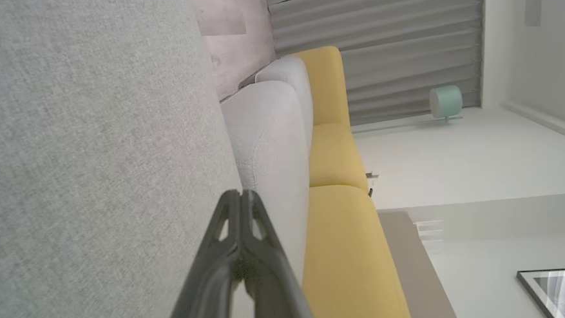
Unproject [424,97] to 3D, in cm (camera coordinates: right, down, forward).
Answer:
(151.5, -65.6, 364.6)

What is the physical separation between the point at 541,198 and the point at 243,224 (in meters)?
2.358

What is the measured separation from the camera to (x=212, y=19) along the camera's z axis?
154.0cm

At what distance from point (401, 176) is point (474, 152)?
65.5 centimetres

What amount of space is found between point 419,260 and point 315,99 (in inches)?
67.30

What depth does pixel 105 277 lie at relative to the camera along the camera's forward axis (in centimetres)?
13.9

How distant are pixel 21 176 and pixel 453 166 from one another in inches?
104.97

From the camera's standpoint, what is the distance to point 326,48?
294.5 cm

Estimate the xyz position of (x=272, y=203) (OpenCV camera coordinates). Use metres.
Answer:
(-0.023, 0.099, 0.702)

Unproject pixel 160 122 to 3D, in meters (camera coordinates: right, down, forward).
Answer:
(-0.084, -0.026, 0.211)

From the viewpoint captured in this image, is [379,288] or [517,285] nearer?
[379,288]

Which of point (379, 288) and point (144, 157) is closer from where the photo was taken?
point (144, 157)

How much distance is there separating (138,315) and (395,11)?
3736mm

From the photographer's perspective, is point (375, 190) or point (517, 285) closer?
point (517, 285)

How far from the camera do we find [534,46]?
3.098m

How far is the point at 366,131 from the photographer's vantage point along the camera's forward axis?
3.493 metres

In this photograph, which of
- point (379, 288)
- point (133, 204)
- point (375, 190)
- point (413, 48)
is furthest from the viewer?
point (413, 48)

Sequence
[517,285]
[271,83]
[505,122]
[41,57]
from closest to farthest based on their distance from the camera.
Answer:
[41,57], [271,83], [517,285], [505,122]

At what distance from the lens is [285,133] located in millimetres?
987

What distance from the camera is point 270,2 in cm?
336.7

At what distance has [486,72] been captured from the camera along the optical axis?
3.446m

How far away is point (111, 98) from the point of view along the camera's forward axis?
164 mm

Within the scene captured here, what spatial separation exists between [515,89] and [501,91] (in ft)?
0.370
